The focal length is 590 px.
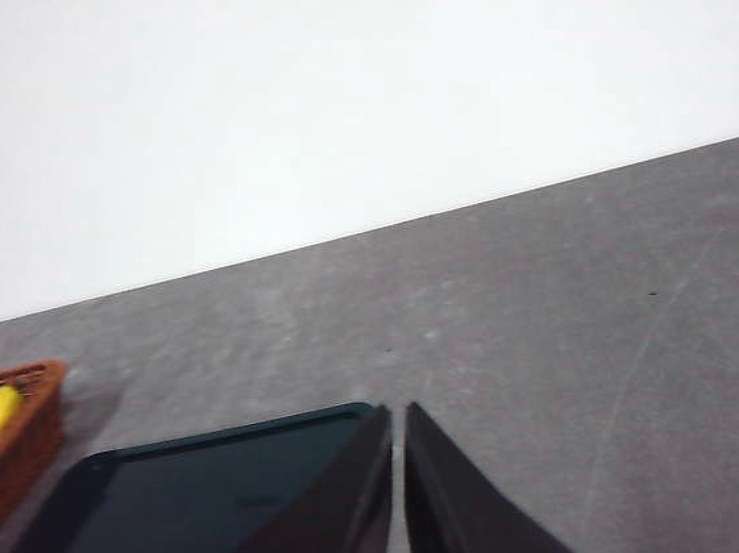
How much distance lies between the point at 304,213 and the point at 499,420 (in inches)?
17.45

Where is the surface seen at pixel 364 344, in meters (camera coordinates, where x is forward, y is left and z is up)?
(0.541, 0.005, -0.062)

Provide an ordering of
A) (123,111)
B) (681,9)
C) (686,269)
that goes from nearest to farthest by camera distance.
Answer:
(686,269), (681,9), (123,111)

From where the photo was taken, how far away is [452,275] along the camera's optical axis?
603mm

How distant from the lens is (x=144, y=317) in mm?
746

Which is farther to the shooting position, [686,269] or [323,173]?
[323,173]

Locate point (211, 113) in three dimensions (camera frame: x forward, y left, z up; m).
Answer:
(0.722, 0.188, 0.195)

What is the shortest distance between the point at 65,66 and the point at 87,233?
0.21m

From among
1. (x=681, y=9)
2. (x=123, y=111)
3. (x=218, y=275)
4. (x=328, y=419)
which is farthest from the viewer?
(x=218, y=275)

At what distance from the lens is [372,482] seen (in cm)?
8.9

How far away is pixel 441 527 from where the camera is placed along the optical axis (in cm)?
7.8

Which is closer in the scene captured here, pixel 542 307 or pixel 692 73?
pixel 542 307

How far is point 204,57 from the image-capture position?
27.26 inches

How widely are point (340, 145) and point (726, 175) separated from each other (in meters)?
0.43

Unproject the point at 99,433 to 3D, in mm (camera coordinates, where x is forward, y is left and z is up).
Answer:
(546, 242, -142)

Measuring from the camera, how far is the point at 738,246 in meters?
0.50

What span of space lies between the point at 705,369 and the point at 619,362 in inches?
2.13

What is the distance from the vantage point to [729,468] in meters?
0.32

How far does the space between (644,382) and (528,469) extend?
0.10 m

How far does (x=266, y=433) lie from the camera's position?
46.5 centimetres

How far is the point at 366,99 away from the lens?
69.7 cm

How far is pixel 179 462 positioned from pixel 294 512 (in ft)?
1.40

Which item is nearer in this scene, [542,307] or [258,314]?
[542,307]
